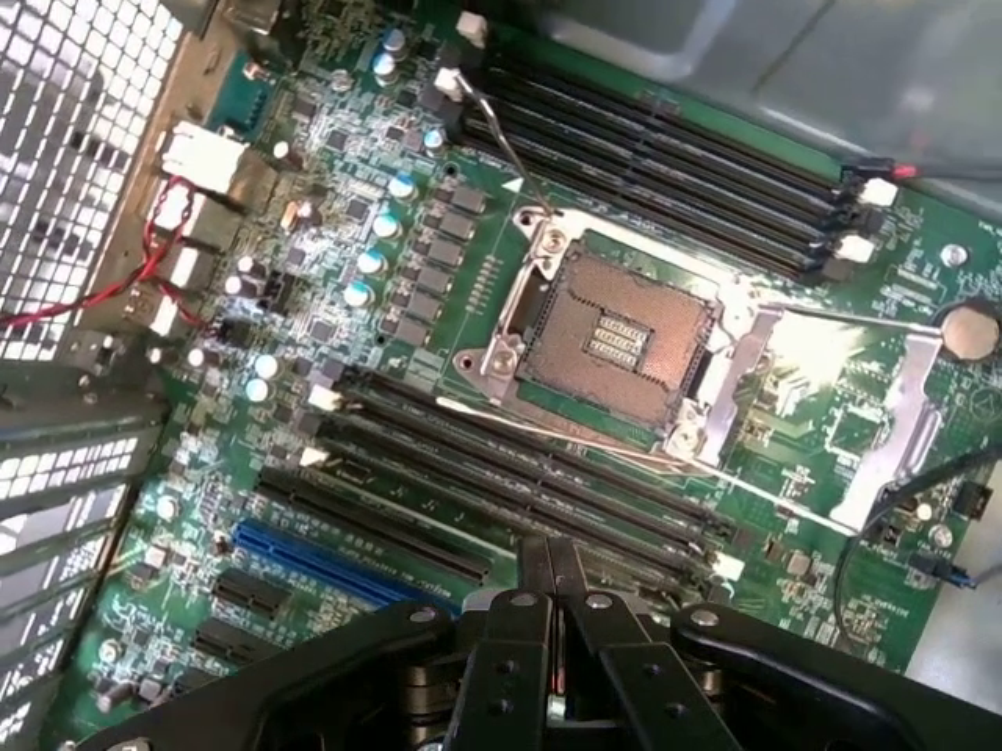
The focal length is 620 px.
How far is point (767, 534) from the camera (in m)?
0.22
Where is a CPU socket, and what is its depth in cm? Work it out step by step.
Position in the image: (617, 338)
Edges: (543, 307), (695, 371)
Apparent size = sqrt((695 - 543)^2 + (371 - 307)^2) = 165 px
Real size ≈ 5.9 cm
Distance from the camera = focal length * real size / apparent size = 620 * 5.9 / 165 = 22.2 cm
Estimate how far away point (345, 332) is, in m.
0.23
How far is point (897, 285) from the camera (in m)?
0.22
